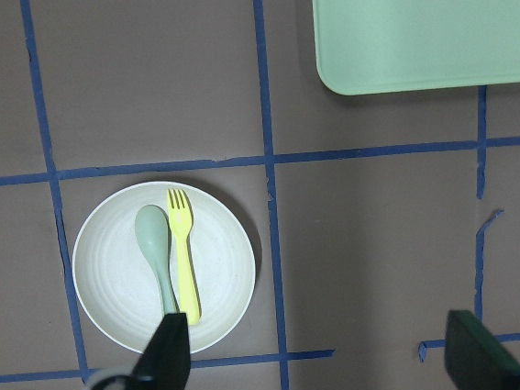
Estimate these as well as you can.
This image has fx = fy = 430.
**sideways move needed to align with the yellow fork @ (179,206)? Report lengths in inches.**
Left 5.4 in.

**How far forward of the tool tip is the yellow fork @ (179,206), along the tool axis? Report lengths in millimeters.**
323 mm.

